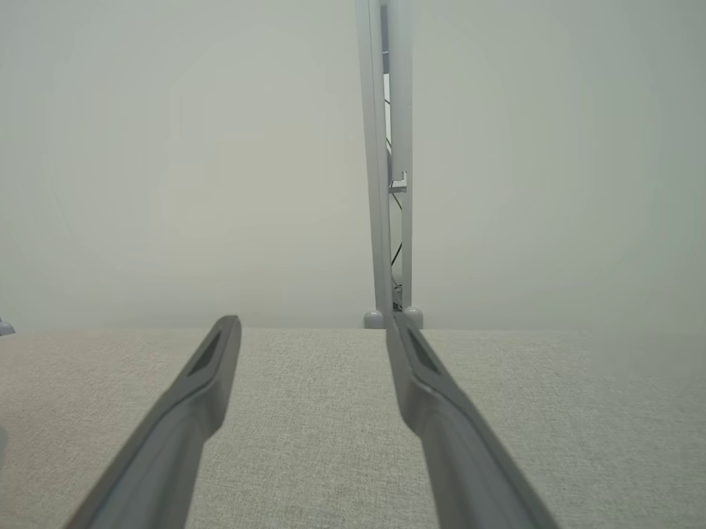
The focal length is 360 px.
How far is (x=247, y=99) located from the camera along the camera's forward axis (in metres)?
0.607

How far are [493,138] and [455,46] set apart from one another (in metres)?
0.145

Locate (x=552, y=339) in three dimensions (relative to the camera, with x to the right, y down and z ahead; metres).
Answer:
(0.210, 0.080, 0.402)

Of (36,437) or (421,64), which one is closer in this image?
(36,437)

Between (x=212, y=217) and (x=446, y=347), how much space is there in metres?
0.505

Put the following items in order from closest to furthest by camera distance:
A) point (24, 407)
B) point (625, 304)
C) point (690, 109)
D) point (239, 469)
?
point (239, 469)
point (24, 407)
point (690, 109)
point (625, 304)

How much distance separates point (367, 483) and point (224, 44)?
0.642 metres

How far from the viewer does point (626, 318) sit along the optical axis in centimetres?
69.0

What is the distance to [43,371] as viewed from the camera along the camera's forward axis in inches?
15.23

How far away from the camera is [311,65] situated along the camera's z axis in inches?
22.97

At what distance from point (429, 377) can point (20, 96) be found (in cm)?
90.1

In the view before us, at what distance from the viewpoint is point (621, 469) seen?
245 mm

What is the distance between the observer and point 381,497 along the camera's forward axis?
22.6cm

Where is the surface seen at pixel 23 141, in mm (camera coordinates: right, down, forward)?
(-647, -247, 648)

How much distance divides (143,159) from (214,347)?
0.704 metres

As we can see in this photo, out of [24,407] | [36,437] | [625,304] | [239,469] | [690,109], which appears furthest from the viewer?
[625,304]

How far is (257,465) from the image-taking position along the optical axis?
0.249 m

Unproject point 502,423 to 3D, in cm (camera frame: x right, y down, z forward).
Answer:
(11.5, 12.3, 28.4)

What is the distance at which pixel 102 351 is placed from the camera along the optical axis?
42.6cm

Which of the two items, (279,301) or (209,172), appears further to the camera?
(279,301)

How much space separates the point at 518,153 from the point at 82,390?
2.217ft

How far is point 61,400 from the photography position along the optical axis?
32.8 cm

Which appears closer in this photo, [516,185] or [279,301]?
[516,185]
